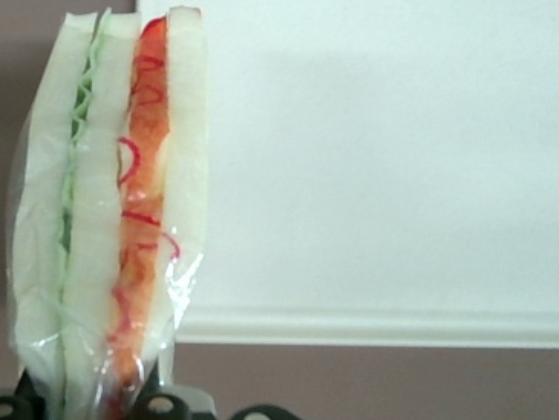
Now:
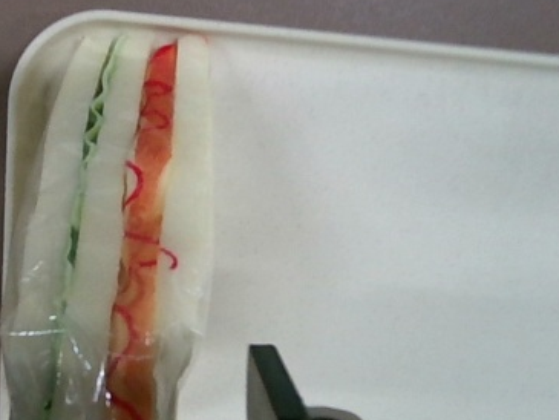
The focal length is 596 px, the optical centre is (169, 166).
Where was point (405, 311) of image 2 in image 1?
[420, 82]
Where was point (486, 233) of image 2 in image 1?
[478, 19]
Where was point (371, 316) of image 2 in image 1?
[396, 87]
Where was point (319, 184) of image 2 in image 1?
out of view
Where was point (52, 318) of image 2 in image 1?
moved
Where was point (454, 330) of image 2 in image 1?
[456, 95]
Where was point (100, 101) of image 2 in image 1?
moved
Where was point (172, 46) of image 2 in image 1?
moved
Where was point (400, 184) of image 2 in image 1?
out of view
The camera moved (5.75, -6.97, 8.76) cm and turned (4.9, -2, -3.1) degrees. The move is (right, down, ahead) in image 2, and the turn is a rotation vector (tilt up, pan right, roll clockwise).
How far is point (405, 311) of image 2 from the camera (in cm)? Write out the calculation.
Same point in image 1: (420, 82)
Lens distortion: small
Corrected for the turn = (420, 82) rotated by (-4.9, 2, 3.1) degrees = (446, 147)
Shift in y = 147 - 311 = -164 px
Pixels from centre = 147 - 166 = -19 px
Depth = (focal length * move down - pixels from centre * move ahead) / shift = (596 * (-6.97) - (-19) * 8.76) / (-164) = (-4154.12 - (-166.44)) / (-164) = -3987.68 / (-164) = 24.3 cm
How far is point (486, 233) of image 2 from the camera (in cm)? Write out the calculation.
Same point in image 1: (478, 19)
Lens distortion: small
Corrected for the turn = (478, 19) rotated by (-4.9, 2, 3.1) degrees = (506, 87)
Shift in y = 87 - 233 = -146 px
Pixels from centre = 87 - 166 = -79 px
Depth = (focal length * move down - pixels from centre * move ahead) / shift = (596 * (-6.97) - (-79) * 8.76) / (-146) = (-4154.12 - (-692.04)) / (-146) = -3462.08 / (-146) = 23.7 cm
